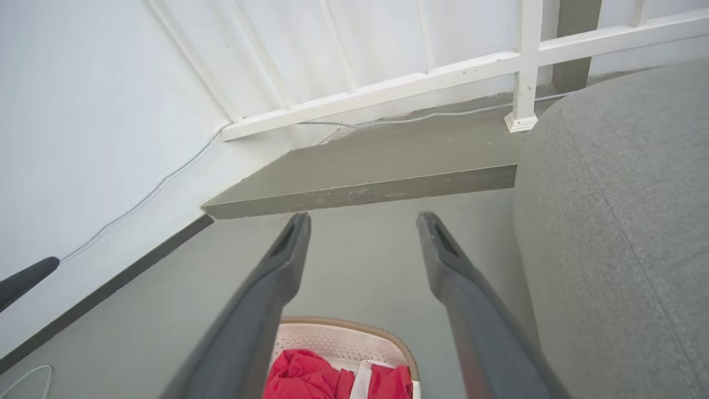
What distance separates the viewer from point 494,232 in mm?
562

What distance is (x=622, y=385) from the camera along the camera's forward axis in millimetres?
160

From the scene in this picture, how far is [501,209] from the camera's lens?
0.594 meters

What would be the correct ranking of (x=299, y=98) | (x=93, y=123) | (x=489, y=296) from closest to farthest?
(x=489, y=296) < (x=93, y=123) < (x=299, y=98)

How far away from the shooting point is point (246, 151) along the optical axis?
91.2 cm

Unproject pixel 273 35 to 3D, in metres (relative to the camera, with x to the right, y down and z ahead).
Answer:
(-0.240, -0.483, 0.797)

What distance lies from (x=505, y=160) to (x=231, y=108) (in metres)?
0.743

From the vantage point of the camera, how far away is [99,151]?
2.279 feet

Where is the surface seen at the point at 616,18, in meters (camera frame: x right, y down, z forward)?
(0.609, -0.418, 0.595)

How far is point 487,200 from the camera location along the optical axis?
62.3cm

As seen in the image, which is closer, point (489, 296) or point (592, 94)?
point (489, 296)

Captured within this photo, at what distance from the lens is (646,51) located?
625 mm

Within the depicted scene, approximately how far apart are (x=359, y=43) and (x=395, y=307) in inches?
29.20

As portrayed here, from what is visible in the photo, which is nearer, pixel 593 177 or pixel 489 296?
pixel 489 296

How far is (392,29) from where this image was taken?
76.7cm

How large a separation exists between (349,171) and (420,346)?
1.536ft

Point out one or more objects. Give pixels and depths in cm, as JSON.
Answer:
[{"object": "white railing", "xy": [443, 72], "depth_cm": 60.5}]

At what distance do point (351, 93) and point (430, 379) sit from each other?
0.630 metres
